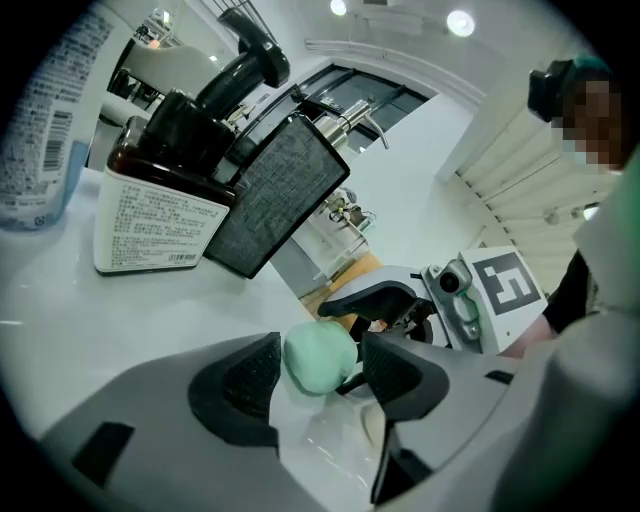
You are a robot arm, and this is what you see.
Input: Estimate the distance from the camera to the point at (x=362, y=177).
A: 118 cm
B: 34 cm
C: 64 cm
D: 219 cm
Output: D
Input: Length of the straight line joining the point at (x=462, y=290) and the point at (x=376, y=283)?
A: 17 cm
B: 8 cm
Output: B
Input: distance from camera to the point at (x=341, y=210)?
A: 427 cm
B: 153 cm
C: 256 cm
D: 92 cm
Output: B
